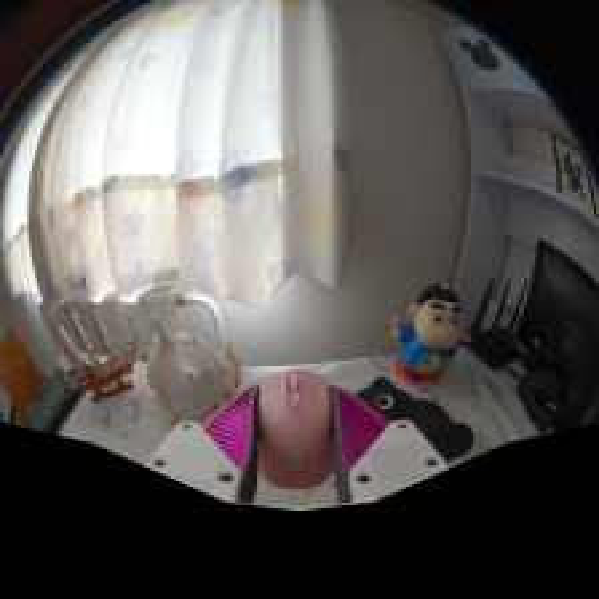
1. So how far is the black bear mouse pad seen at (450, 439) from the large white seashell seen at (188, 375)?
~487 mm.
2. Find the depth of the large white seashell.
~315 mm.
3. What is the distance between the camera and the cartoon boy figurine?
~399 mm.
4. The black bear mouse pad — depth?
~313 mm.
